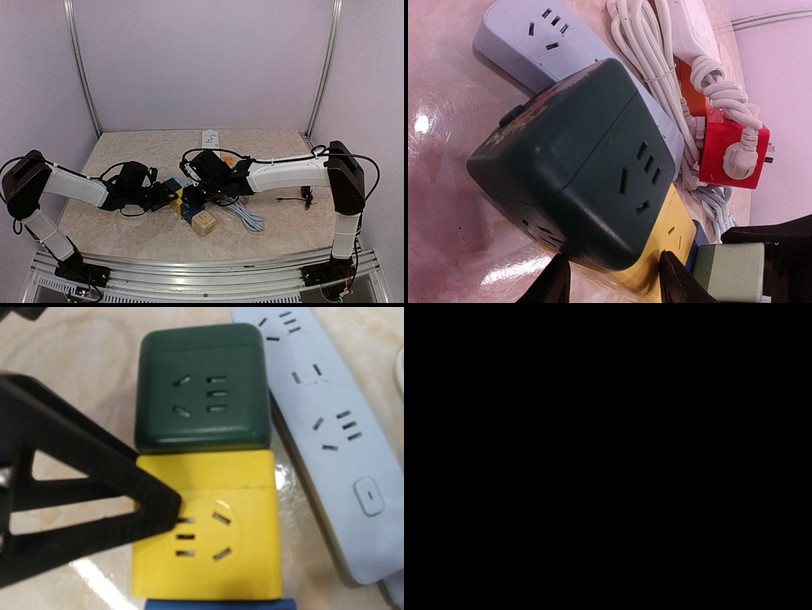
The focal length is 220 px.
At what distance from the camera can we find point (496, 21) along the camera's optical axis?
0.077m

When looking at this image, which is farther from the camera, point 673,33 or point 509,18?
point 673,33

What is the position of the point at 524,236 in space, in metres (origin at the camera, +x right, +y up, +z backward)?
(-0.048, -0.048, -0.113)

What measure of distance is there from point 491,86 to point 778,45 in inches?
33.16

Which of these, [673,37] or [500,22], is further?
[673,37]

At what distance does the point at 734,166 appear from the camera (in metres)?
0.166

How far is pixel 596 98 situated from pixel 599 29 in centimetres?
12.9

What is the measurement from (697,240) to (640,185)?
8.9cm

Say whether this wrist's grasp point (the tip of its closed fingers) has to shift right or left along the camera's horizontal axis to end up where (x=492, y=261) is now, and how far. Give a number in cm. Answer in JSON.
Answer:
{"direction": "left", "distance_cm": 6.4}

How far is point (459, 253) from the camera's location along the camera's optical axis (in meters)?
0.086

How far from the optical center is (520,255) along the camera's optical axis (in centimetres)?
11.0

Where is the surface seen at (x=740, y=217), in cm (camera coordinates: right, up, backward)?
(32.8, -16.6, -48.4)

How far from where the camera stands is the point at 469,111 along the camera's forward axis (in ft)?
0.310

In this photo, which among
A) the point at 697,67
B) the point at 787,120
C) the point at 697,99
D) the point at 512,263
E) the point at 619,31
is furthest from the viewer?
the point at 787,120

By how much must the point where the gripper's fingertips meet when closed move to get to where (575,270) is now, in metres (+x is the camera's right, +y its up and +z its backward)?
(-0.025, -0.029, -0.040)

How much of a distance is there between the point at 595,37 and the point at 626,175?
89 mm

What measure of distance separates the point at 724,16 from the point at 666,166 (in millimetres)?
668

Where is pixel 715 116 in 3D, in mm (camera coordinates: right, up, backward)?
(95, 32, -187)

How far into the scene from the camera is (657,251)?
9.6 centimetres

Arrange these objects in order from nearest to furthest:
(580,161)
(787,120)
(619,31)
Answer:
1. (580,161)
2. (619,31)
3. (787,120)

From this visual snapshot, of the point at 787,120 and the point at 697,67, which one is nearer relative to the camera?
the point at 697,67

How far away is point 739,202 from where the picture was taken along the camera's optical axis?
47.2 centimetres

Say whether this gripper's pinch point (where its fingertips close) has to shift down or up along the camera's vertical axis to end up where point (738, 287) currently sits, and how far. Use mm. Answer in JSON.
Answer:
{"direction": "down", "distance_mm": 22}

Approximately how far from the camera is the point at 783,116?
0.561 m

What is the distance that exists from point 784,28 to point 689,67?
2.306 ft

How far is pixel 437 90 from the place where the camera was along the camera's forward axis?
8.2 cm

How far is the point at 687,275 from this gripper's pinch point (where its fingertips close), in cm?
3.7
